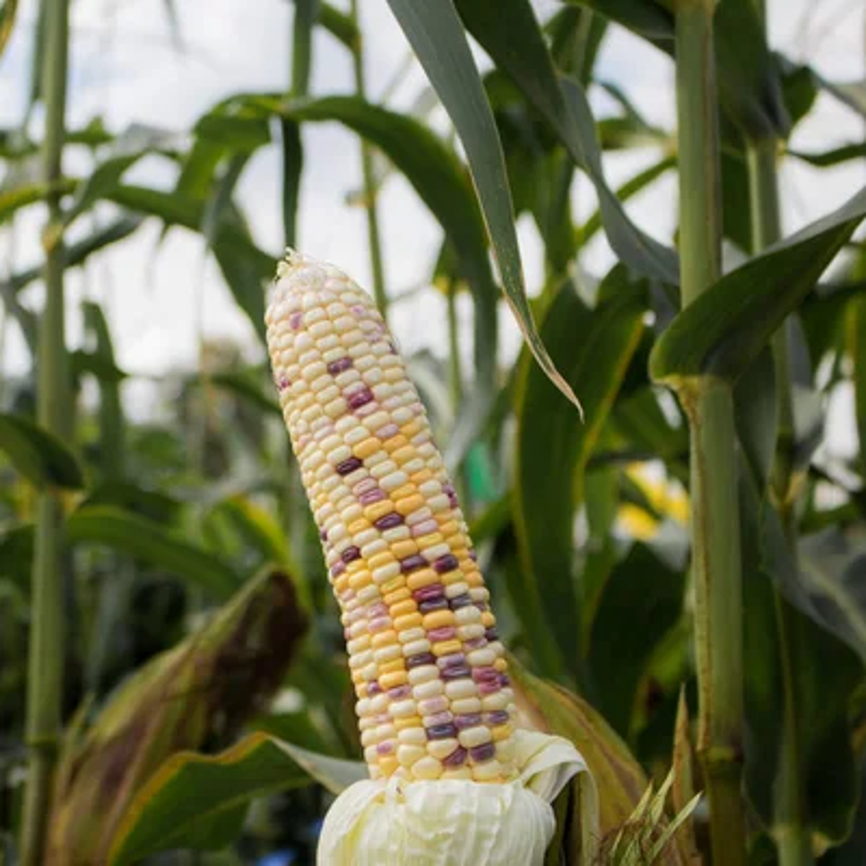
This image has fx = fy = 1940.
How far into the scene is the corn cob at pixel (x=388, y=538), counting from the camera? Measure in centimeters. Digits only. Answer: 57.0
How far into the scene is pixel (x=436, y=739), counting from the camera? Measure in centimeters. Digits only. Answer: 56.1
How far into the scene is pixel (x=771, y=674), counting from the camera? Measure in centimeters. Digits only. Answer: 74.6
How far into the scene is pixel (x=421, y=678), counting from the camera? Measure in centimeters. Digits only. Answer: 56.4
